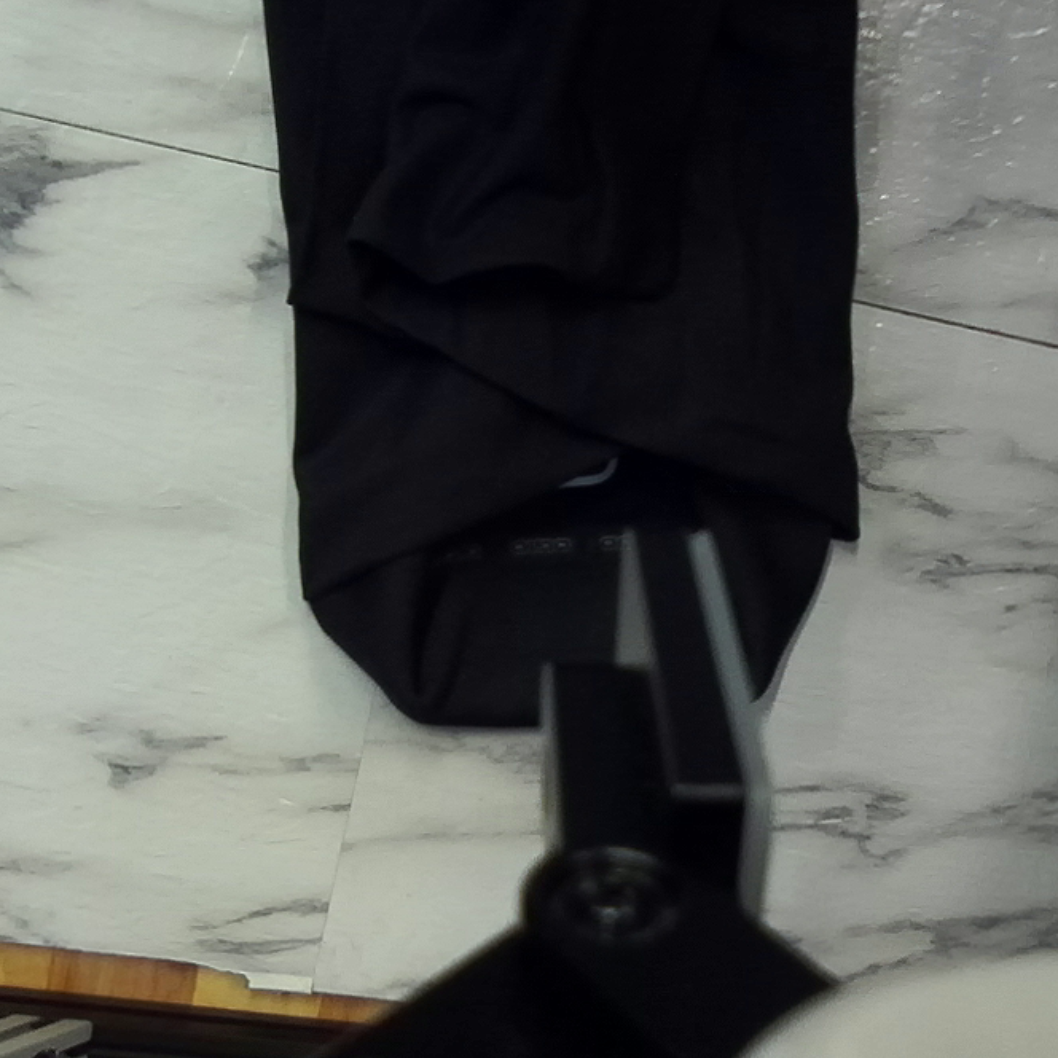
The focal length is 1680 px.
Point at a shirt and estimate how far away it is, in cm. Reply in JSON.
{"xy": [548, 176], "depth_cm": 49.9}
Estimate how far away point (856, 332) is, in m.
0.578
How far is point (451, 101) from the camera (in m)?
0.507
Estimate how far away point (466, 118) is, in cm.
50.6
